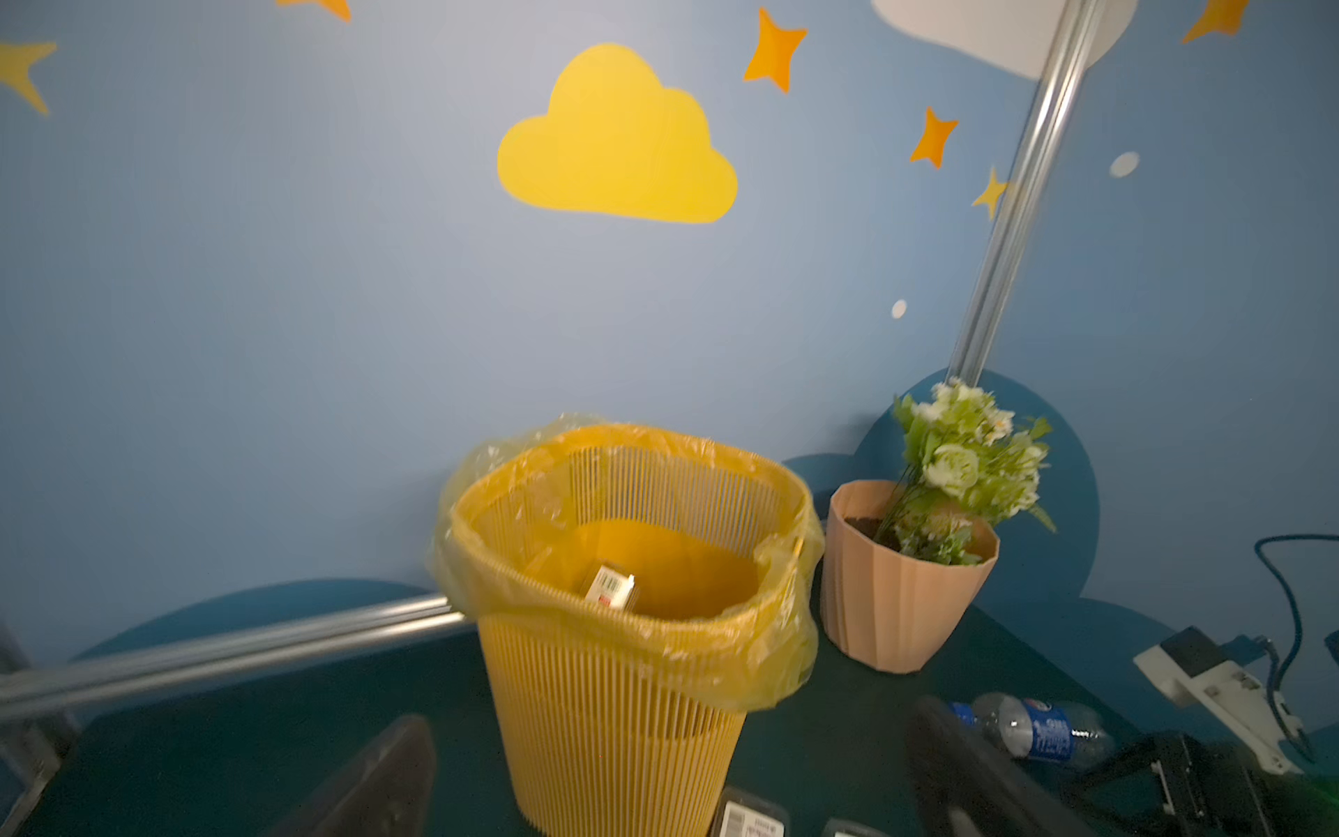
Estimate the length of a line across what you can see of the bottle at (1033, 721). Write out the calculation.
Physical span ≈ 6.0 cm
Edges: (1027, 757), (1038, 701)
Span in pixels = √((1038 − 1027)² + (757 − 701)²) = 57 px
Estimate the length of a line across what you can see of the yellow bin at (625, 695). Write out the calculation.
Physical span ≈ 22.2 cm
Edges: (479, 630), (815, 630)
Span in pixels = 815 − 479 = 336 px
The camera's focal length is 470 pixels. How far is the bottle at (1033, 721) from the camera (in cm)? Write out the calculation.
Distance = focal length × physical span ÷ span in pixels = 470 × 6.0 ÷ 57 = 49.5 cm
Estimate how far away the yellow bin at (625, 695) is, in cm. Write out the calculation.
Distance = focal length × physical span ÷ span in pixels = 470 × 22.2 ÷ 336 = 31.1 cm
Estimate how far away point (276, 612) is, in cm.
49.7
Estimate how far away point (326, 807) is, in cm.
7.0
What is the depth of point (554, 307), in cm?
48.5
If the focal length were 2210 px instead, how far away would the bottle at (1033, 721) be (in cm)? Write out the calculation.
Distance = focal length × physical span ÷ span in pixels = 2210 × 6.0 ÷ 57 = 232.6 cm
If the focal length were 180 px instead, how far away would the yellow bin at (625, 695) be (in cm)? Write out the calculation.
Distance = focal length × physical span ÷ span in pixels = 180 × 22.2 ÷ 336 = 11.9 cm
